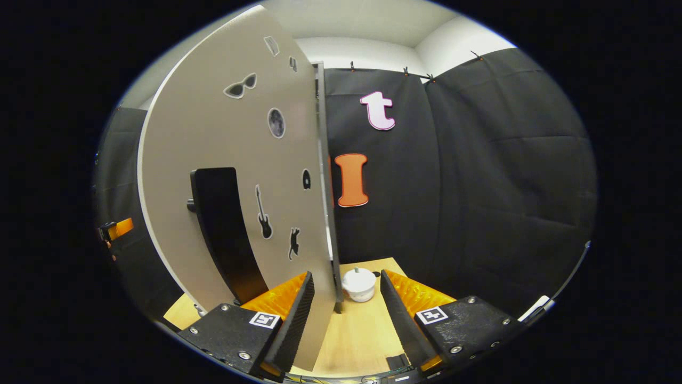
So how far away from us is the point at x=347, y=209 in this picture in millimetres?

991 millimeters.

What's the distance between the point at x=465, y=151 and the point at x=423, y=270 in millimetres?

1004 millimeters.

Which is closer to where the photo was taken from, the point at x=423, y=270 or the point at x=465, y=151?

The point at x=465, y=151.

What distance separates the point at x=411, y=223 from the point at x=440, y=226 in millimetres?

232 millimeters.

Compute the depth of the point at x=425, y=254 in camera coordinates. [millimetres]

1068 millimeters.

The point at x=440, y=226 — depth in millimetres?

1021 millimeters.

